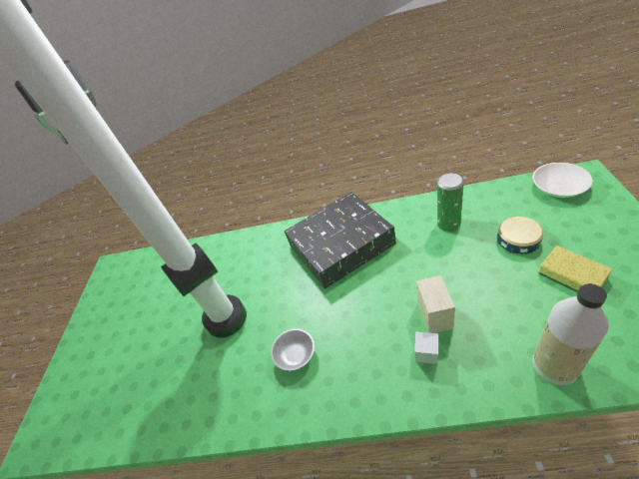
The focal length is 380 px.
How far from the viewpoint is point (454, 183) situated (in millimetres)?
789

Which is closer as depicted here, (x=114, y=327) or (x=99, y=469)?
(x=99, y=469)

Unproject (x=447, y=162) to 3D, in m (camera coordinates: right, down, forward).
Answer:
(0.841, -0.507, 2.491)

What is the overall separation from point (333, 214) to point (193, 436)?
0.544m

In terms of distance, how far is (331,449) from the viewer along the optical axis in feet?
4.859

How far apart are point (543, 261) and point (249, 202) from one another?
7.080 ft

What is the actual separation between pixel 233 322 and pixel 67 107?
0.487 meters

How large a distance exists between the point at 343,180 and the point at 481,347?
201.4 cm

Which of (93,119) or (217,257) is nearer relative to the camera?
(93,119)

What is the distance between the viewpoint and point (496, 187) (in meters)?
0.942

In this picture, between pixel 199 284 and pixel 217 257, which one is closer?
pixel 199 284

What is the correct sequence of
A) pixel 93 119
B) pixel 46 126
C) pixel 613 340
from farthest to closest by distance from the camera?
pixel 46 126 > pixel 613 340 > pixel 93 119

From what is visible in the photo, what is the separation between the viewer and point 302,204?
2.524 meters

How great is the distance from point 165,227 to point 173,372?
1.119 feet

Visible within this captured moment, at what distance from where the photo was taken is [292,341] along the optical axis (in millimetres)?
766

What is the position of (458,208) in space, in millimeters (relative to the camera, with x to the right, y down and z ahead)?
(302, -68, 825)

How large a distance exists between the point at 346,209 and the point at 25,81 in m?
0.637

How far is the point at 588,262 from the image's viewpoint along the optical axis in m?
0.717

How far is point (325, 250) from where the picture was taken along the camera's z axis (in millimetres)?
841

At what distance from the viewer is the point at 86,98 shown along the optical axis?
0.493 metres

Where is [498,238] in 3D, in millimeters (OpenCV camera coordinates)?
(384, -3, 814)

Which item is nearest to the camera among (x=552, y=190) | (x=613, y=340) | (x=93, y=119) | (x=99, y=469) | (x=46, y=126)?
(x=93, y=119)

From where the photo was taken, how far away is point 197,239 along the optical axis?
1053 millimetres
